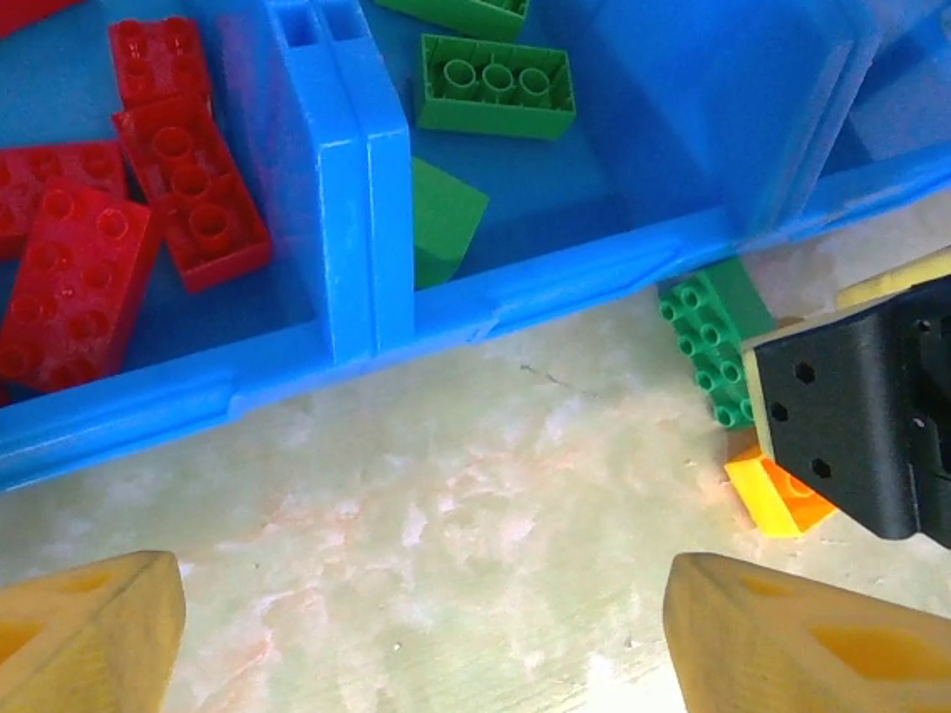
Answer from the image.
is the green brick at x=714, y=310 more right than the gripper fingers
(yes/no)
yes
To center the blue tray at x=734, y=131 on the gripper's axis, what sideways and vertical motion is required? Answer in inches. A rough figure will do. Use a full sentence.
To line the gripper up with the blue tray at x=734, y=131 in its own frame, it should move 4 in right and 1 in up.
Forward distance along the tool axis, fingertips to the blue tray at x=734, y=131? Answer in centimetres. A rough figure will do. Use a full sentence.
The axial distance from the jaws to the blue tray at x=734, y=131 is 16 cm.
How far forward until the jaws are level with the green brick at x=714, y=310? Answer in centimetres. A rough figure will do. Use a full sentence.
For the fingertips to be even with the green brick at x=714, y=310, the arm must advance 16 cm.
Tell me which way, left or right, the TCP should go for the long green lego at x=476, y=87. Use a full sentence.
Relative to the gripper, the long green lego at x=476, y=87 is on the right.
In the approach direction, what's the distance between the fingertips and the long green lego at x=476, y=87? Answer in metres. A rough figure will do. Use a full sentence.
In the gripper's forward direction, the gap from the tips to the long green lego at x=476, y=87 measures 0.22 m.
